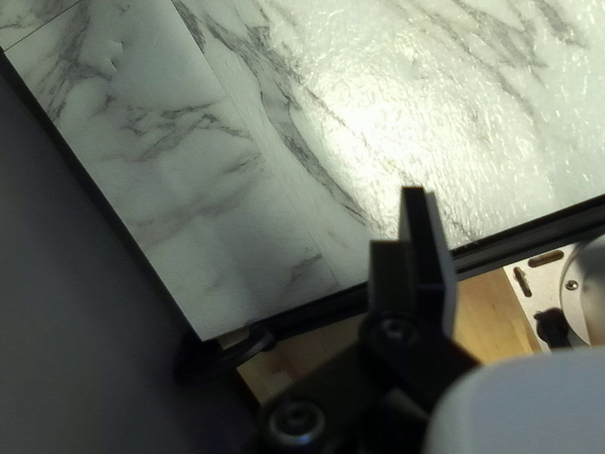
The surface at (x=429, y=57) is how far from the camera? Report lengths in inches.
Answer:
About 17.4 inches.
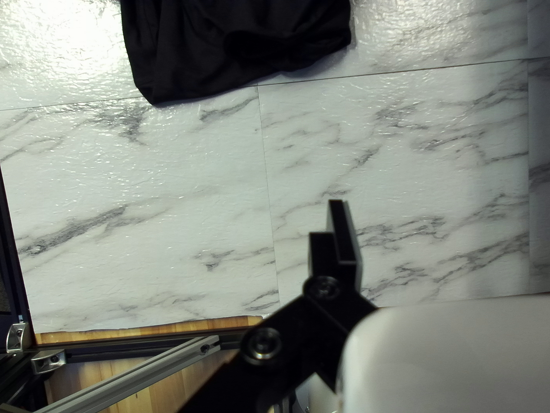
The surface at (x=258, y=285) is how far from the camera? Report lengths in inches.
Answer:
About 19.3 inches.
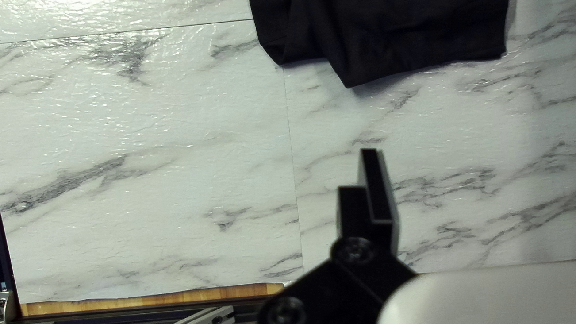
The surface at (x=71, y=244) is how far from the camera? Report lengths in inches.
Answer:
About 19.8 inches.
